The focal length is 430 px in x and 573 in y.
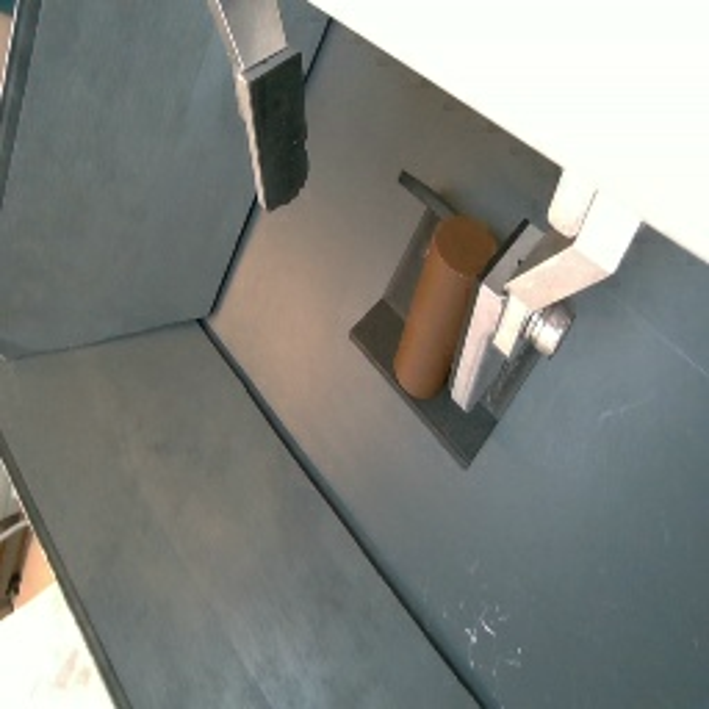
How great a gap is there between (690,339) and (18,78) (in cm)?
54.0

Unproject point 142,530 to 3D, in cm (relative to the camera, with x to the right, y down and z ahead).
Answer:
(-18.6, 12.0, 39.1)

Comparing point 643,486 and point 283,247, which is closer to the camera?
point 643,486

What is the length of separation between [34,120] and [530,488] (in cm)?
47.5

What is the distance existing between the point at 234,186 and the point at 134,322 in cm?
15.8

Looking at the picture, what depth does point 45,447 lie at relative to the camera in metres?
0.419

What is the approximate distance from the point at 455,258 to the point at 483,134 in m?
0.118

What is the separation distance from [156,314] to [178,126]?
0.494 ft

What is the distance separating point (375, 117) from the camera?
364mm

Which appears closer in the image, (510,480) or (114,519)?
(510,480)

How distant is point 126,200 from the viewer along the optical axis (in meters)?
0.411

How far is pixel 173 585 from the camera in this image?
1.227ft

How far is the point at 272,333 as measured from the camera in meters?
0.432

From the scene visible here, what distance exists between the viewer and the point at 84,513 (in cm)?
39.6

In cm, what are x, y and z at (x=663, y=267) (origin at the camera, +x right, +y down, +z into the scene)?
(20.4, -4.2, 27.5)

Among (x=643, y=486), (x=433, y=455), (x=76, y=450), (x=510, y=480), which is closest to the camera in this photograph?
(x=643, y=486)

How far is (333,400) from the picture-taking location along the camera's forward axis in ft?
1.322

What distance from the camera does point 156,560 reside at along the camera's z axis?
1.252 feet

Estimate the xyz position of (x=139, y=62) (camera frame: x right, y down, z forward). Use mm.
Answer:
(-177, -188, 367)

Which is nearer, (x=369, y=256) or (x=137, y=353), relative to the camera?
(x=369, y=256)

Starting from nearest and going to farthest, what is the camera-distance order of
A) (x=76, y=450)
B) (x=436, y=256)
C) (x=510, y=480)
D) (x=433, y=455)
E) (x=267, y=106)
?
(x=267, y=106)
(x=436, y=256)
(x=510, y=480)
(x=433, y=455)
(x=76, y=450)

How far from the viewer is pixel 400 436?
14.67 inches

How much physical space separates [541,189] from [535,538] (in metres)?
0.194
